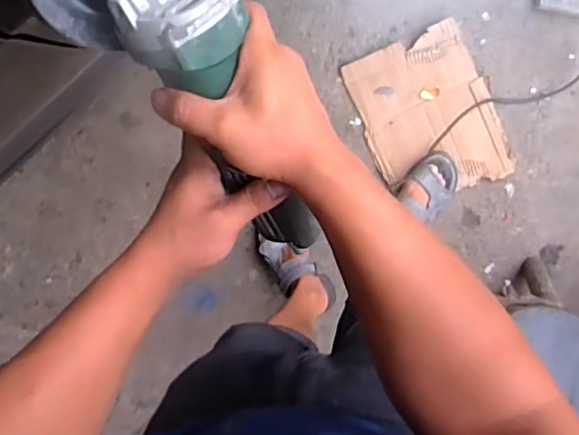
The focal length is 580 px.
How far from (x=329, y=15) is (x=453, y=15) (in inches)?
10.67

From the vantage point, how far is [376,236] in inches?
14.26

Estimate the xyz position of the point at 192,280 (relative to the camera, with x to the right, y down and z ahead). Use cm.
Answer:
(-21.5, 13.9, 136.3)

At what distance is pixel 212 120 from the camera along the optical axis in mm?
363

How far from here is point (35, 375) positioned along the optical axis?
0.375 meters

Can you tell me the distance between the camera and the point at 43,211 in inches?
52.88

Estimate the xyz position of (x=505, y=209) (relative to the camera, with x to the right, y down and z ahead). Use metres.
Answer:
(0.492, -0.020, 1.272)

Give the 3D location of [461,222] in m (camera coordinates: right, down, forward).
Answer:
(0.389, 0.009, 1.273)

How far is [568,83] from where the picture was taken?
1.214 meters

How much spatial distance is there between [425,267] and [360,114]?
919mm

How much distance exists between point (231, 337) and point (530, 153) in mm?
793

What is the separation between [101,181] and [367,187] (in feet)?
3.497

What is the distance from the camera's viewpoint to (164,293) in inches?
16.08

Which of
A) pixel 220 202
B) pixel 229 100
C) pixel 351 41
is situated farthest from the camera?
pixel 351 41

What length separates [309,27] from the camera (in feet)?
4.048

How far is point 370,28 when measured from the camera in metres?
1.213

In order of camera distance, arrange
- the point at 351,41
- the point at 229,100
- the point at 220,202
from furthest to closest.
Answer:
the point at 351,41 → the point at 220,202 → the point at 229,100

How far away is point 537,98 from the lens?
122.4 centimetres

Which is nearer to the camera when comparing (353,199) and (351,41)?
(353,199)

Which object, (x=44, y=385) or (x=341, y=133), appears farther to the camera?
(x=341, y=133)

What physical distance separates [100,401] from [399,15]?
1053 millimetres

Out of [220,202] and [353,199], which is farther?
[220,202]

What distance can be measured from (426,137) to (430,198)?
0.443ft
